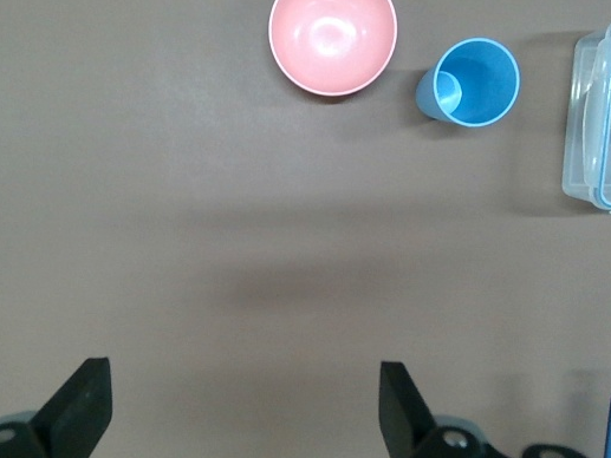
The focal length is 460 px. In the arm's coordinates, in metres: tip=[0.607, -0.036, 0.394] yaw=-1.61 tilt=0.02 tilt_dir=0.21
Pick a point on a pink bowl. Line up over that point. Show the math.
Pink bowl: pixel (332, 28)
Spot straight below the gripper: (269, 222)
Offset right in the picture ≈ 0.075 m
Offset up in the picture ≈ 0.223 m
Picture right, in the arm's axes = (cos(yaw), sin(yaw)) = (cos(-1.61), sin(-1.61)) = (-0.039, -0.999)
Picture up, in the arm's axes = (-sin(yaw), cos(yaw)) = (0.999, -0.039)
Move = offset right × picture right + offset up × picture up = 0.075 × (-0.039, -0.999) + 0.223 × (0.999, -0.039) = (0.220, -0.084) m
New position = tip + move = (0.607, -0.036) + (0.220, -0.084) = (0.827, -0.120) m
Length of the move = √(0.220² + (-0.084)²) = 0.235 m
Already lined up (within 0.02 m)? 0.235 ≥ 0.02, so no
